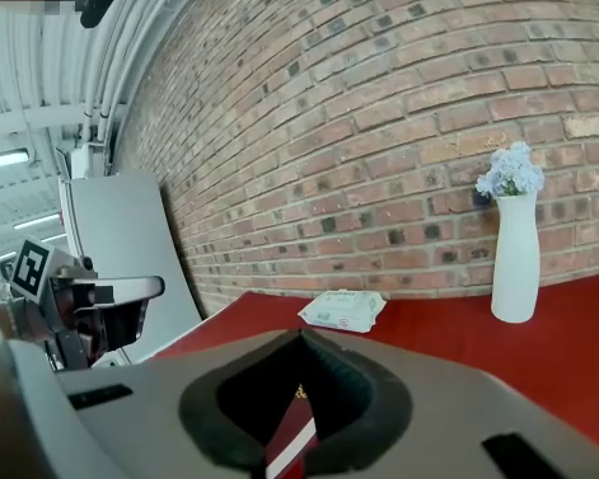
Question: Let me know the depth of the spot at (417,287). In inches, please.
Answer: It's roughly 17.0 in from the lens.

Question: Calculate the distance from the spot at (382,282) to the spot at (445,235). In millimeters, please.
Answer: Around 199 mm, point to point.

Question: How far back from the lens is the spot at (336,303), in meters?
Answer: The depth is 0.439 m.

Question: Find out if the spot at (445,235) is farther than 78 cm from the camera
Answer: nope

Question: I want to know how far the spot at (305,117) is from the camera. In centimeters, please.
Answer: It's roughly 47.0 cm from the lens.

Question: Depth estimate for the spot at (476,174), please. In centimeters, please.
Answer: Depth: 30.1 cm.

